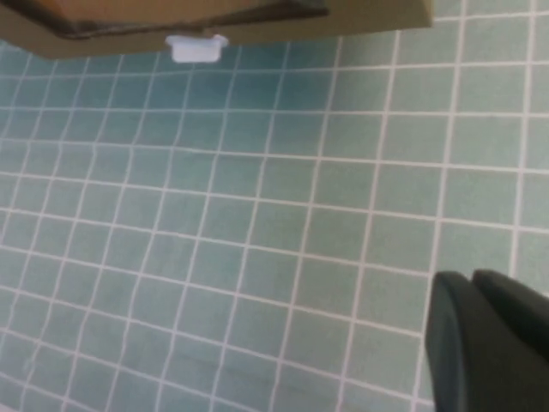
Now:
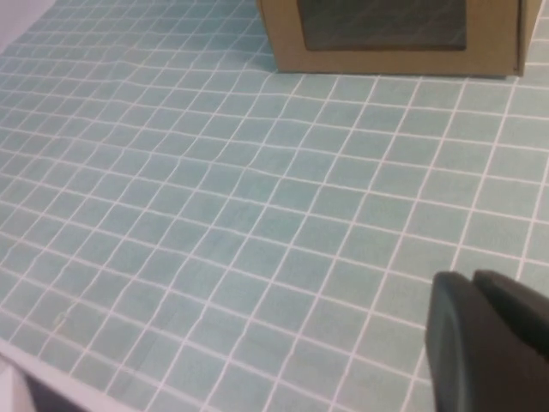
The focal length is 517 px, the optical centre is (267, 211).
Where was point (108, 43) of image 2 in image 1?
out of view
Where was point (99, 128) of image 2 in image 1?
out of view
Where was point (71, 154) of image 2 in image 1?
out of view
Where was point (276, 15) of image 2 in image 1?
out of view
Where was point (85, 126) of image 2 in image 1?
out of view
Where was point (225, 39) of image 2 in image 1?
out of view
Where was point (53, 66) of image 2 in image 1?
out of view
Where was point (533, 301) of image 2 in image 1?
on the gripper
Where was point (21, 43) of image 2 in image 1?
out of view
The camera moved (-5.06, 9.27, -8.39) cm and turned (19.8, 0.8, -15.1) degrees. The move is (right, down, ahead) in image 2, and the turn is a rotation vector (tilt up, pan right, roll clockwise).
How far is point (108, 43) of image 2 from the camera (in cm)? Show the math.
In image 1: out of view, so can't triangulate
Estimated depth ≈ 62.7 cm
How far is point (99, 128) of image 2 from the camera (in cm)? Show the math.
In image 1: out of view, so can't triangulate
Estimated depth ≈ 51.4 cm
